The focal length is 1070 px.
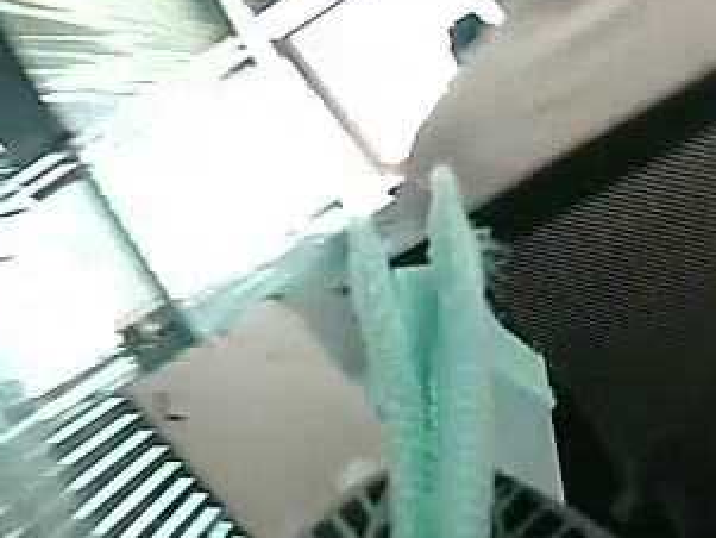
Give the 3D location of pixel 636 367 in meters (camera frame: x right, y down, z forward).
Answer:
(0.190, 0.068, 0.718)

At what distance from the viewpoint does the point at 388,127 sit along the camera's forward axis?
7.094 feet

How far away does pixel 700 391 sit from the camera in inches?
28.27

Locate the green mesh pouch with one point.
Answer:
(429, 324)

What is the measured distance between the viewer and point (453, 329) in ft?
0.407

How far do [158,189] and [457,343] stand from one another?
1.414 m

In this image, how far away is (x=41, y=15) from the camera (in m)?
1.505

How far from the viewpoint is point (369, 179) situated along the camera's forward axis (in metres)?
2.157

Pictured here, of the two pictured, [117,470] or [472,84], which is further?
[117,470]

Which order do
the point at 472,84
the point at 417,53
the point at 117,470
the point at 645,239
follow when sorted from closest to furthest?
1. the point at 645,239
2. the point at 472,84
3. the point at 117,470
4. the point at 417,53

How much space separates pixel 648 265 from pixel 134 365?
71.5 cm

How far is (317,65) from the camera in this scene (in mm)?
2169

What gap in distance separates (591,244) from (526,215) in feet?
0.203

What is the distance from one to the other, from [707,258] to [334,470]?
0.663m

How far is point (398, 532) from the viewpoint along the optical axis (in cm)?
11.5

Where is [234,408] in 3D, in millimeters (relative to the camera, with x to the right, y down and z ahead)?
(-132, 150, 1187)

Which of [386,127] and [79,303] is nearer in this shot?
[79,303]

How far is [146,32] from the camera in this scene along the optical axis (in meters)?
1.732
